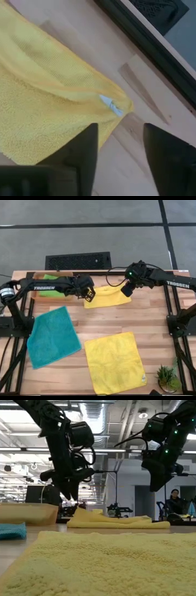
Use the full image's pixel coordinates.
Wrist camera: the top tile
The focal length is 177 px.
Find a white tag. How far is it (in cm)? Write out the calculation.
Location: (109, 103)
Edge pixels: (102, 95), (122, 115)
Apparent size = sqrt((122 - 102)^2 + (115 - 95)^2) = 28 px
True size ≈ 3.6 cm
Depth = focal length * true size / apparent size = 177 * 3.6 / 28 = 22.8 cm
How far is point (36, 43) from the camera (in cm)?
23.6
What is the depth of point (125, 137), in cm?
23.1
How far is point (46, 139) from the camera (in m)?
0.215
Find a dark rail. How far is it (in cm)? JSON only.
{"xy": [158, 49], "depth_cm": 24.5}
